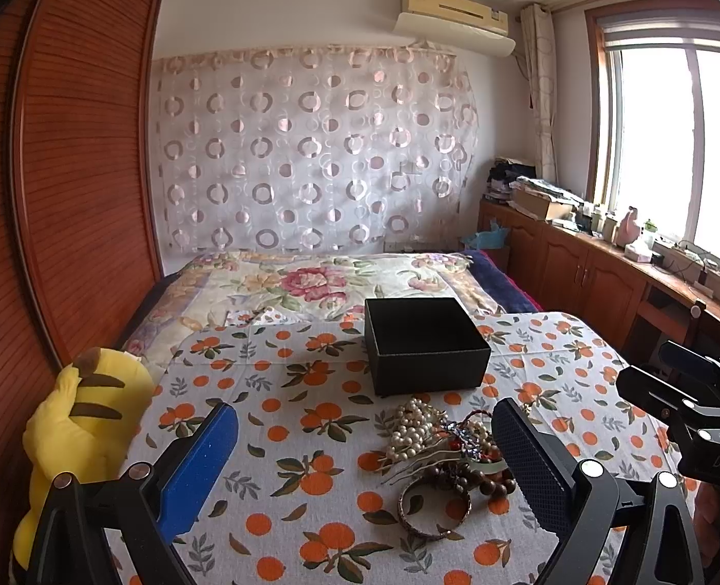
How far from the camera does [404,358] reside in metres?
0.311

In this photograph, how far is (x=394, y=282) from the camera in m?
1.270

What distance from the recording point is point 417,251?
231.9 cm

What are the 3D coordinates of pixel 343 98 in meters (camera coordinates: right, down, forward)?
(-0.112, -1.298, 1.830)

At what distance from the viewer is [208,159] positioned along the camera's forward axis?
183.5 centimetres

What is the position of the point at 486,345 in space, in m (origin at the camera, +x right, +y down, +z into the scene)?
(0.140, 0.058, 0.329)

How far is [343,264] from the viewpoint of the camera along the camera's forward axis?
1.420m

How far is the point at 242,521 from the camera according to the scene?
190 millimetres

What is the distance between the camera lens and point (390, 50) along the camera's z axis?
1.705 meters

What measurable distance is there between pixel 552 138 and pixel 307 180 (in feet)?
5.812

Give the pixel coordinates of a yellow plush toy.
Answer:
(78, 428)

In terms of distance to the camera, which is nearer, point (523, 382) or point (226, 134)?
point (523, 382)

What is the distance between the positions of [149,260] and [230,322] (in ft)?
1.803

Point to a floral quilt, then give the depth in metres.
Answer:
[325,284], 1.244 metres

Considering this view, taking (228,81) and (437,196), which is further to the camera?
(437,196)

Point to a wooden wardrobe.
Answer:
[58, 196]

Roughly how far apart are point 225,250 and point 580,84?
2.791 meters

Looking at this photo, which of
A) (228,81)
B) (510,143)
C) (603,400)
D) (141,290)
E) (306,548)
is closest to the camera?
(306,548)

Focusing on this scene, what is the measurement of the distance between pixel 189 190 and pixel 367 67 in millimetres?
1477

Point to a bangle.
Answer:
(434,510)

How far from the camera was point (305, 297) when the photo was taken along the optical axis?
1.148 metres

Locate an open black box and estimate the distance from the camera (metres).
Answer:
[425,344], 0.416 metres
